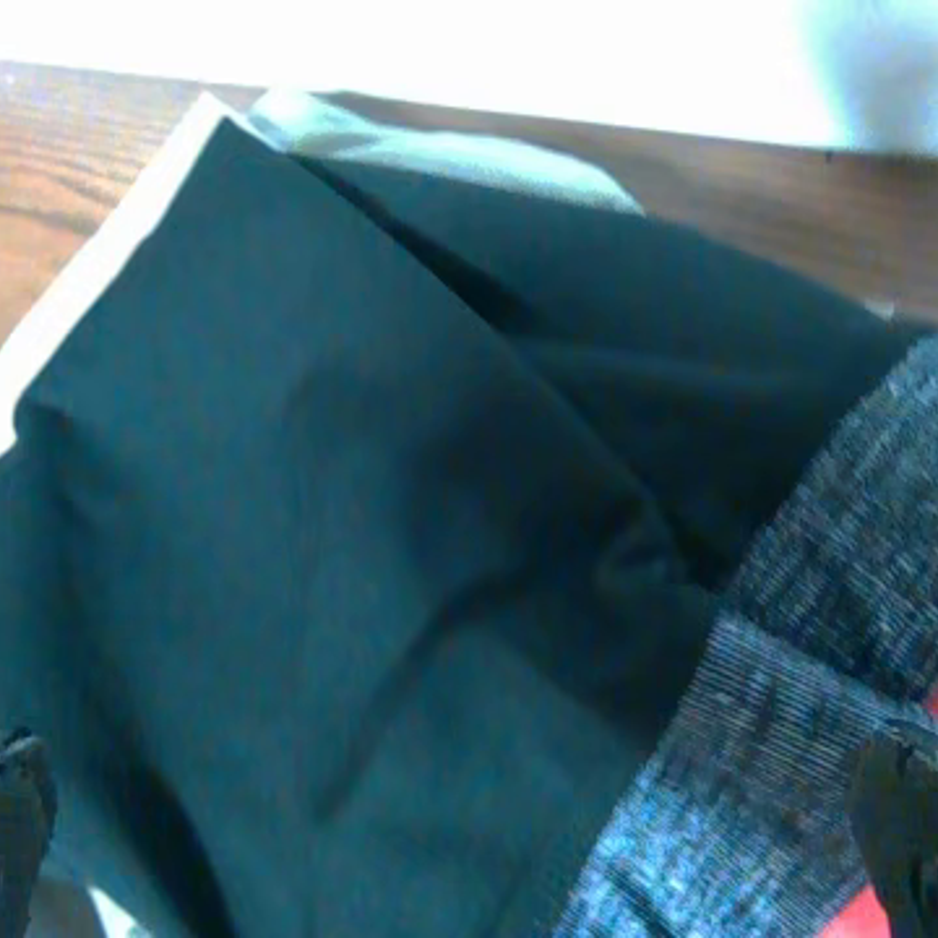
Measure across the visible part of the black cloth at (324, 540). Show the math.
Physical span ≈ 21.2 cm
Opposite edges: (107, 890), (536, 199)
Span in the image = √((536 − 107)² + (890 − 199)²) = 813 px
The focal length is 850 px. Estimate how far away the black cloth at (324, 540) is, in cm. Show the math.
Distance = focal length × physical span / span in the image = 850 × 21.2 / 813 = 22.2 cm
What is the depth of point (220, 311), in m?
0.248
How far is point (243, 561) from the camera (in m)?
0.223
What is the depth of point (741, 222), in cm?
27.9
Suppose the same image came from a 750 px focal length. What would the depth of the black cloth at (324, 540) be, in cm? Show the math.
Distance = focal length × physical span / span in the image = 750 × 21.2 / 813 = 19.6 cm
